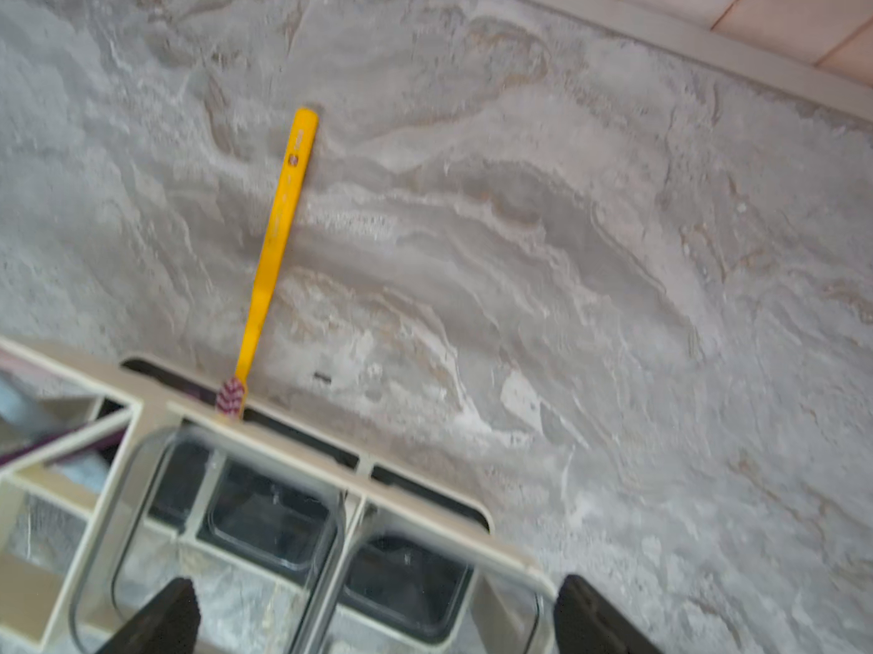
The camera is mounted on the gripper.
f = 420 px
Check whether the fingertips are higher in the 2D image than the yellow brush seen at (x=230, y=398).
no
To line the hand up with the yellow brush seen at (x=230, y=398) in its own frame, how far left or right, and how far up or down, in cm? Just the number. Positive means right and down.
-8.1, 2.8
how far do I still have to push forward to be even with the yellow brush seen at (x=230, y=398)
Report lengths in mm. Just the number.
130
